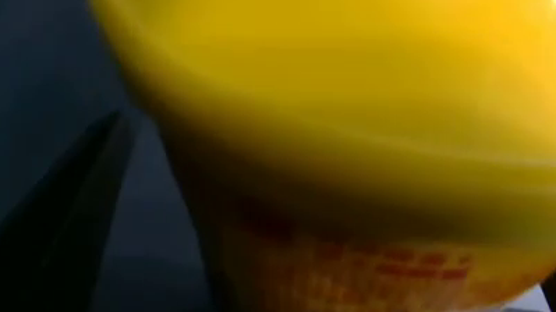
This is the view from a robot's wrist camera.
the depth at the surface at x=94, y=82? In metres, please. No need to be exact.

0.32 metres

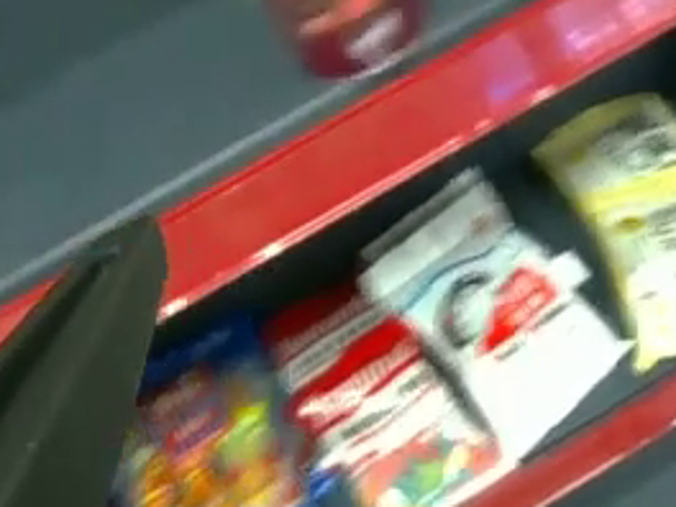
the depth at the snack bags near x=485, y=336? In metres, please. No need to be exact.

0.72 metres

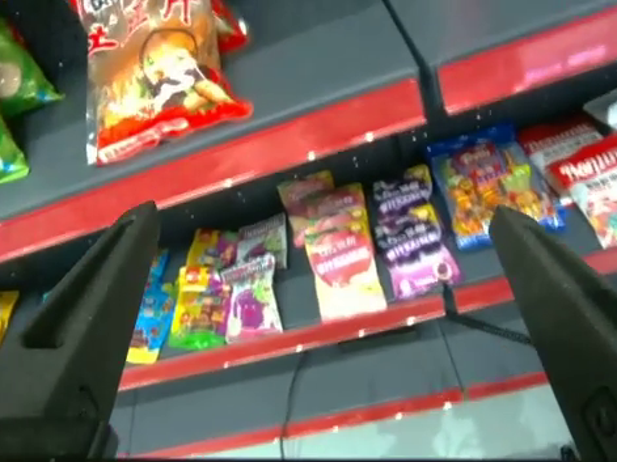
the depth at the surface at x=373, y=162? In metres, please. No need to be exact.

0.85 metres

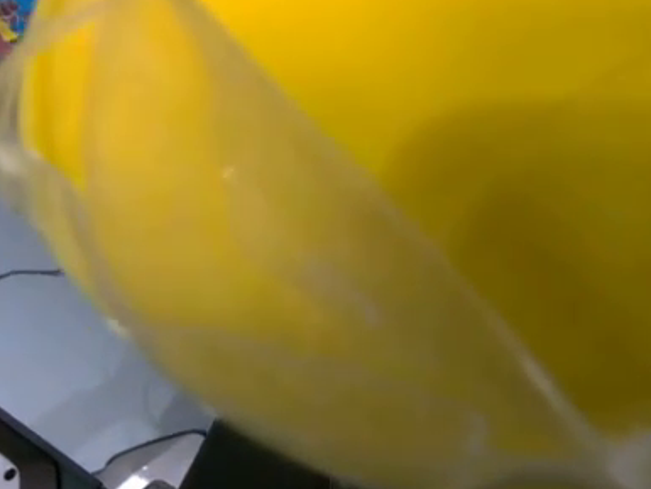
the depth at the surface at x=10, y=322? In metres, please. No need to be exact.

1.42 metres

